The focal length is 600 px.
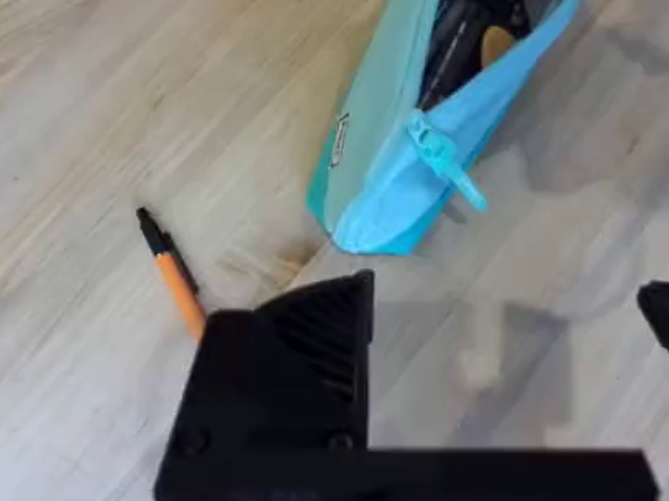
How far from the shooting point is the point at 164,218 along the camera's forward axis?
0.39 metres

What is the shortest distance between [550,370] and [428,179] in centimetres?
14.9

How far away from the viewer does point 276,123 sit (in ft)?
1.32

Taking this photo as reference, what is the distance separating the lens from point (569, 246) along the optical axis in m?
0.39

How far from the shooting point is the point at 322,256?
387 mm

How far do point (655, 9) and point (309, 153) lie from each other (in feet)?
0.91

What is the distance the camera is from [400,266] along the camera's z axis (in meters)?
0.39

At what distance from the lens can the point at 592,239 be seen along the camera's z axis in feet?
1.28

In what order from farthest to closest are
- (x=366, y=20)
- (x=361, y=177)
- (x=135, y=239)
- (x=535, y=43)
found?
(x=366, y=20) → (x=135, y=239) → (x=535, y=43) → (x=361, y=177)

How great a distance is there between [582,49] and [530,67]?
0.07 metres

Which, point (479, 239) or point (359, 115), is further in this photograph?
point (479, 239)

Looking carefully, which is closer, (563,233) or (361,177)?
(361,177)

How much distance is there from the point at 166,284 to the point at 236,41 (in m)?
0.17

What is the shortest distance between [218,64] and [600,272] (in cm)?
29.3

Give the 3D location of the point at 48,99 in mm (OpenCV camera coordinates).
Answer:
(-187, -100, 405)

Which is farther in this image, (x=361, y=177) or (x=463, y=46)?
(x=463, y=46)

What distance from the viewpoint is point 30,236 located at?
38.9 cm

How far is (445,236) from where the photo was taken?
39.0 cm

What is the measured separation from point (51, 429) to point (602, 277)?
0.36 m

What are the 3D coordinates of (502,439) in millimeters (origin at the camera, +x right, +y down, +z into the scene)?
(105, 118, 368)

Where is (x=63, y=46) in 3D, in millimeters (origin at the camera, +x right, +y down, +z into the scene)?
(-181, -137, 411)

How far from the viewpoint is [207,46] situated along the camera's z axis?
412mm

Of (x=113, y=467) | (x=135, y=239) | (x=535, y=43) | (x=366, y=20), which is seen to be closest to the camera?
(x=535, y=43)
